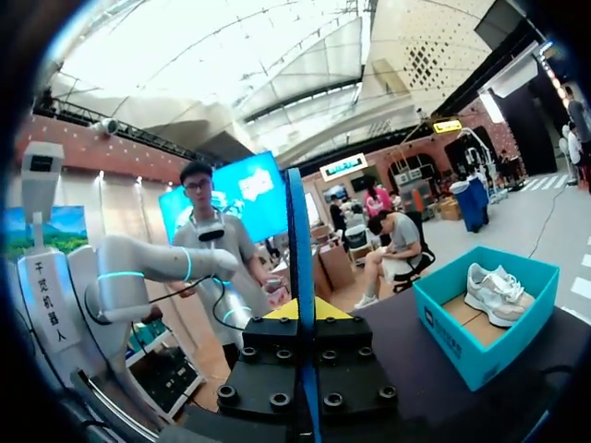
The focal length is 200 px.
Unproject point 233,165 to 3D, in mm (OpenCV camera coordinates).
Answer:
(-587, -480, 1386)

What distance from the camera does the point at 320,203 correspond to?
6613 mm

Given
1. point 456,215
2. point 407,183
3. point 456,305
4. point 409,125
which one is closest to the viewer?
point 456,305

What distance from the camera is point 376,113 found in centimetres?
526.3

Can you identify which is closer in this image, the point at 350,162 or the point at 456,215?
the point at 456,215

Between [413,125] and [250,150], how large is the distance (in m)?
5.67

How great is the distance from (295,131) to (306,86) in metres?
1.74

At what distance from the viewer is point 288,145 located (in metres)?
6.32

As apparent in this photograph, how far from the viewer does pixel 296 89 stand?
4.56m

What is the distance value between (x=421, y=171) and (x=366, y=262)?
16.279 ft

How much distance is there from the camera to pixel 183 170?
896 millimetres

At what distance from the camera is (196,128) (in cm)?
402.7

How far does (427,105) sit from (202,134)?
694.9 cm

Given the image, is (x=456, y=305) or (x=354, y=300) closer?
(x=456, y=305)

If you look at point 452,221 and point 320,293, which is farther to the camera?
point 452,221

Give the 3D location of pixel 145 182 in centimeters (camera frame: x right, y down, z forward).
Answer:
(-284.1, -78.2, 244.0)

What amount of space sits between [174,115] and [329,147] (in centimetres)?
522.5

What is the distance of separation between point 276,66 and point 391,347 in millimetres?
5425

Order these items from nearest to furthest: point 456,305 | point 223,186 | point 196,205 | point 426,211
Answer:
point 456,305, point 196,205, point 223,186, point 426,211

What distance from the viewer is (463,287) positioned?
49.0 cm

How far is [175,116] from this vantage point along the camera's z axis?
3292 millimetres

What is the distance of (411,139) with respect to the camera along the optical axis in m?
5.60

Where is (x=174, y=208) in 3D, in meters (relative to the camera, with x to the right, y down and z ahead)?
(-1.059, -0.151, 1.278)
